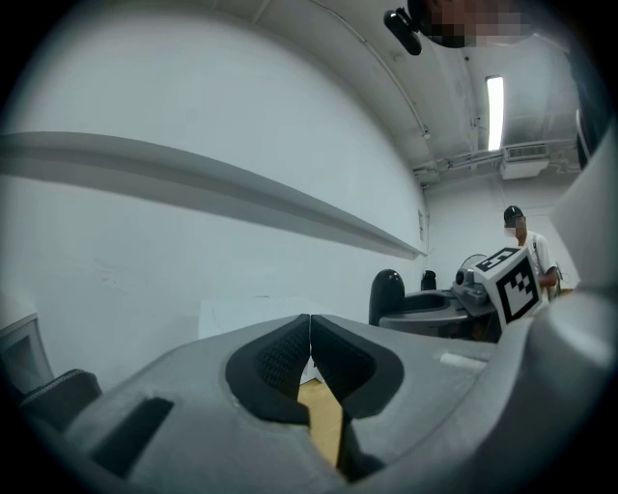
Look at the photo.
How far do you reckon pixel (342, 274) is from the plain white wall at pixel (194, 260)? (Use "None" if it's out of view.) 87.6 centimetres
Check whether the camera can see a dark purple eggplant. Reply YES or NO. NO
